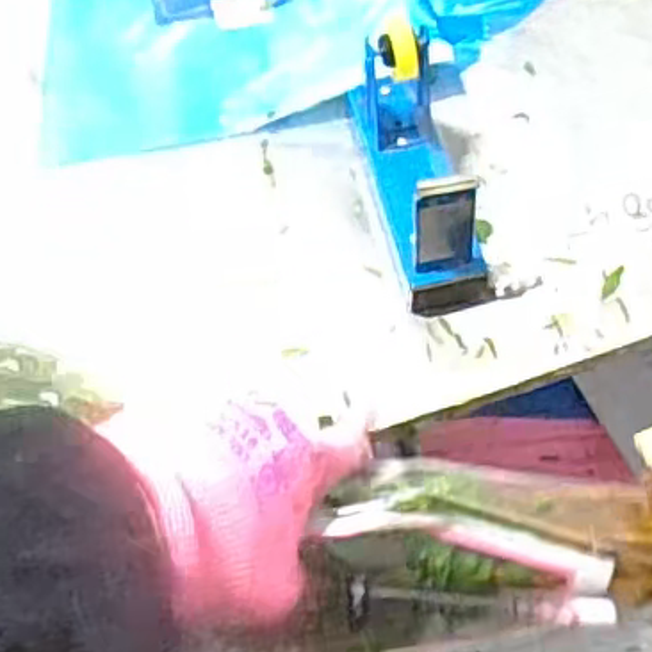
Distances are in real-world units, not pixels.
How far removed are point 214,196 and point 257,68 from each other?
0.407ft

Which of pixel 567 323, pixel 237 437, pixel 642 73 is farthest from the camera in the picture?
pixel 642 73

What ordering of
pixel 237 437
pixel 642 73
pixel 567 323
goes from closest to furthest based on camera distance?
pixel 237 437, pixel 567 323, pixel 642 73

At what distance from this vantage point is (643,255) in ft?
2.448

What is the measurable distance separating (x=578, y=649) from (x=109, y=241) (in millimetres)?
902

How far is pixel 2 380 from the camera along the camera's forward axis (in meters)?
0.401

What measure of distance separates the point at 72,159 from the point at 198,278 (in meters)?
0.147

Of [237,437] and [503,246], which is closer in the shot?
[237,437]

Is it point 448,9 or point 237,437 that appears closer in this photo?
point 237,437

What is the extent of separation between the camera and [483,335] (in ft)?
2.405

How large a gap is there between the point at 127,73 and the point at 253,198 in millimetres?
155

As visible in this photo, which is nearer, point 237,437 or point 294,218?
point 237,437

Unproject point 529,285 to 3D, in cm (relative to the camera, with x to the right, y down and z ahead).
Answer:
(15.3, -3.0, 74.4)

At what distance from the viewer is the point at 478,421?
1233 mm

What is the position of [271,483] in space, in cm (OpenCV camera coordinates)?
(-1.9, 5.7, 37.3)

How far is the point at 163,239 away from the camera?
0.780 m

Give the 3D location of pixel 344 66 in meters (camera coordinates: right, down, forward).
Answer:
(0.016, -0.218, 0.834)

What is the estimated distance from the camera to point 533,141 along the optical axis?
31.42 inches

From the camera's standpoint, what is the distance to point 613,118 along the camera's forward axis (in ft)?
2.631

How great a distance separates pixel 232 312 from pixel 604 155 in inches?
12.56

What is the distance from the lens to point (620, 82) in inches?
32.16

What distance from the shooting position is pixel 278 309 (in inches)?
29.86

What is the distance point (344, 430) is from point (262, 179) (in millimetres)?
227
